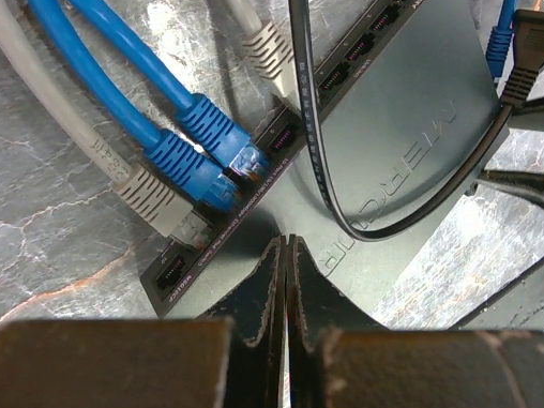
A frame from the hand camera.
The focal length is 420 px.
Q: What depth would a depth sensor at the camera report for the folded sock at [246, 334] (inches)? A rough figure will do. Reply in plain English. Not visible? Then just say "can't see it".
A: can't see it
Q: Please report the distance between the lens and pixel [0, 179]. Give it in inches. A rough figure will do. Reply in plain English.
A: Along the camera's viewing axis, pixel [0, 179] is 5 inches out.
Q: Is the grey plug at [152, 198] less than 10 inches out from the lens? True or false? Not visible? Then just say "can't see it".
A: true
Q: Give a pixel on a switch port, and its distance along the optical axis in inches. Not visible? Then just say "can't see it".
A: [361, 46], 6 inches
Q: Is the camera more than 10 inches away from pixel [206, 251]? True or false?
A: false
